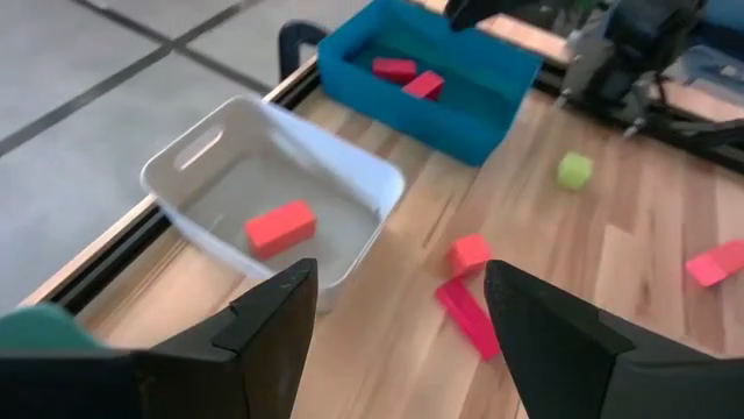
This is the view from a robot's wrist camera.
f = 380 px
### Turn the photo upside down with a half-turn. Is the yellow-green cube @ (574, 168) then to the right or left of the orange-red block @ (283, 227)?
left

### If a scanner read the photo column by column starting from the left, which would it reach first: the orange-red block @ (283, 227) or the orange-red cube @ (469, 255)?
the orange-red block

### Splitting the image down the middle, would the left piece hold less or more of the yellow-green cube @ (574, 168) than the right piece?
less

